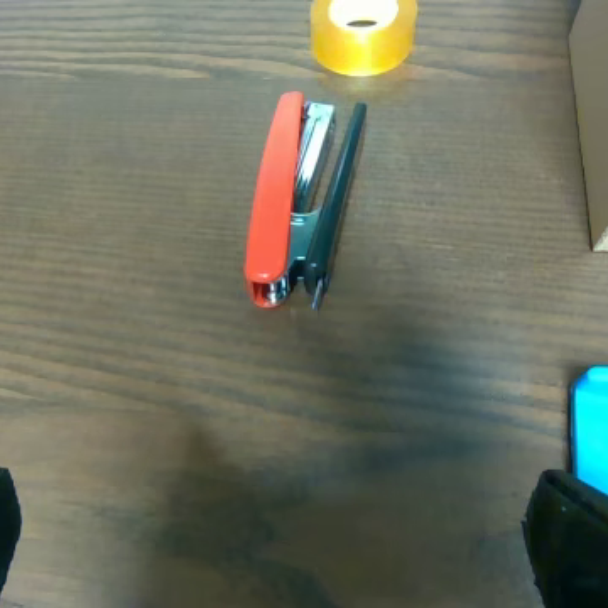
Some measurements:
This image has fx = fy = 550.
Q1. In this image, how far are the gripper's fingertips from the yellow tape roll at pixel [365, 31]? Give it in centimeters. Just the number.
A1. 23.4

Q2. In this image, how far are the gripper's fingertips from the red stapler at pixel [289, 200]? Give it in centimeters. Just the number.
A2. 13.4

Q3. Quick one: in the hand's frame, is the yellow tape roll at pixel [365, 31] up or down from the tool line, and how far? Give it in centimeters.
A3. up by 7.5

